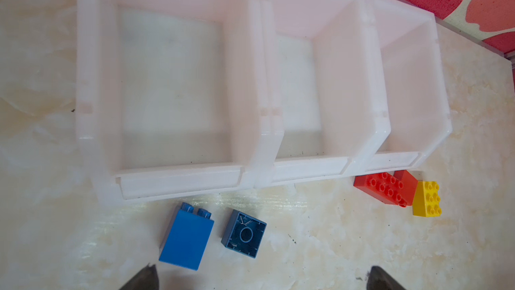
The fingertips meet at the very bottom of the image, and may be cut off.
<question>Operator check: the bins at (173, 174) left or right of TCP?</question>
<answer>left</answer>
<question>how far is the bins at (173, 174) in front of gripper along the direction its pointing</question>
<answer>The bins at (173, 174) is 3.2 in ahead.</answer>
